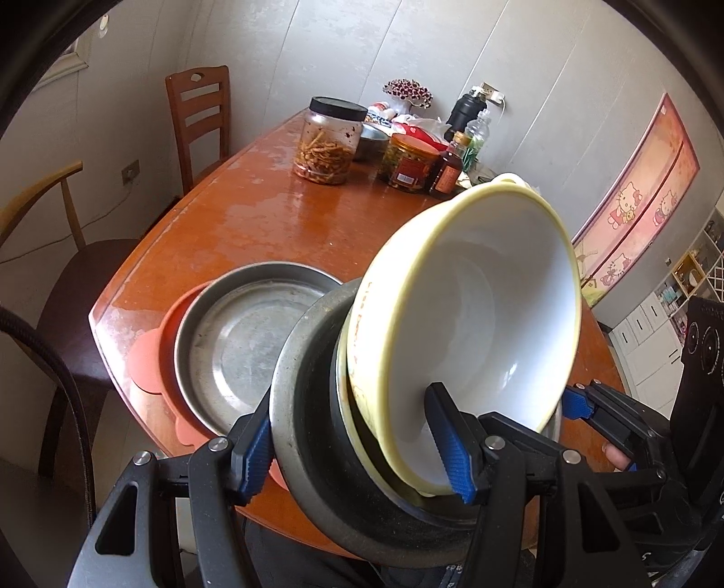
the depth at pixel column 540, row 303? Tell me briefly. 4.5 inches, roughly.
Find a grey metal dish. Give the pixel, then the depth in inches. column 312, row 407, 4.0 inches
Locate a yellow bowl and estimate the distance from the camera (inches). column 475, row 308, 5.0 inches
At which pixel can you see a steel plate, and how far away, in inches? column 245, row 335, 7.5 inches
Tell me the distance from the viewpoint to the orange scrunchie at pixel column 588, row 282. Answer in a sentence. I can't answer that: there isn't an orange scrunchie in the photo.
Which is at less depth: pixel column 381, row 201 or pixel column 563, row 251? Tell me briefly. Closer: pixel column 563, row 251
